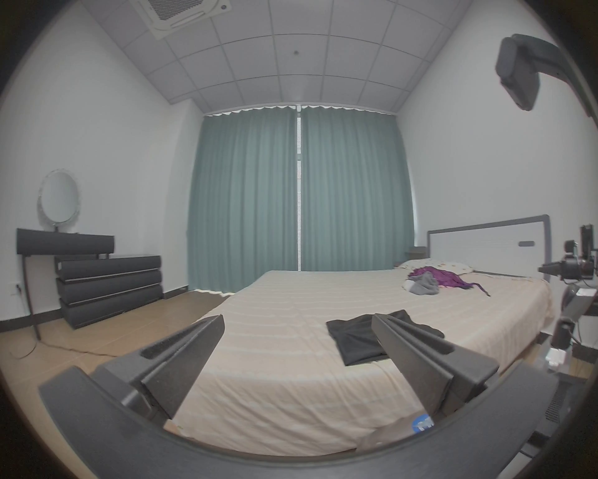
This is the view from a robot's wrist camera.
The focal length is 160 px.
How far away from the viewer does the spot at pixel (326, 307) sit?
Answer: 68.8 centimeters
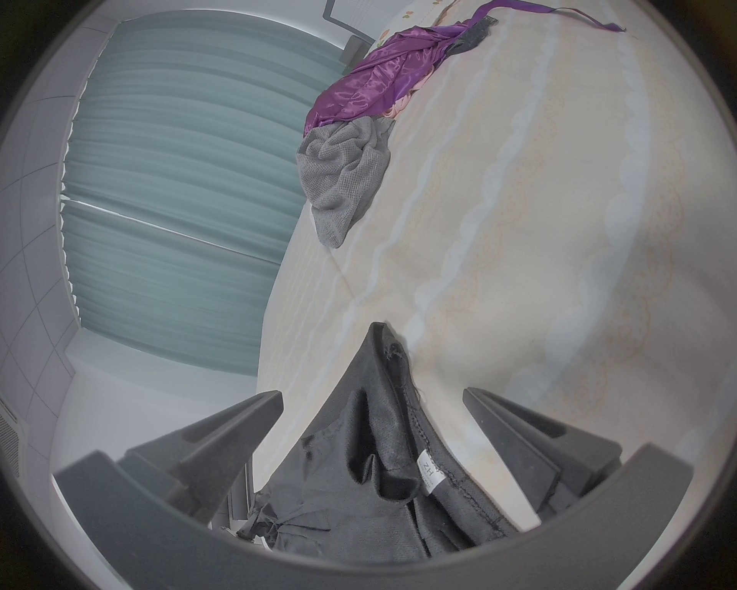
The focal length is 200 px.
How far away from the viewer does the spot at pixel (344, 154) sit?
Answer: 23.0 centimeters
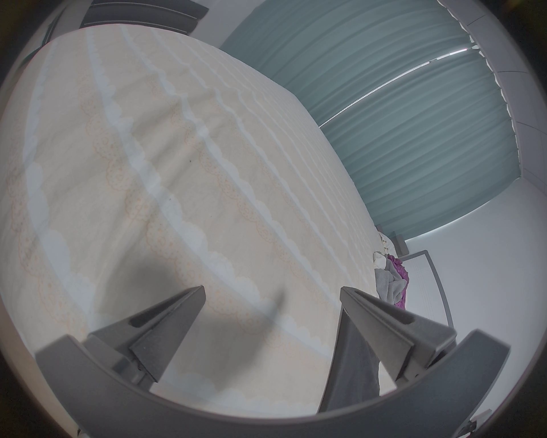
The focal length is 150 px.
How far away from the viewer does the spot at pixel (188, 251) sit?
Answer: 9.0 centimeters
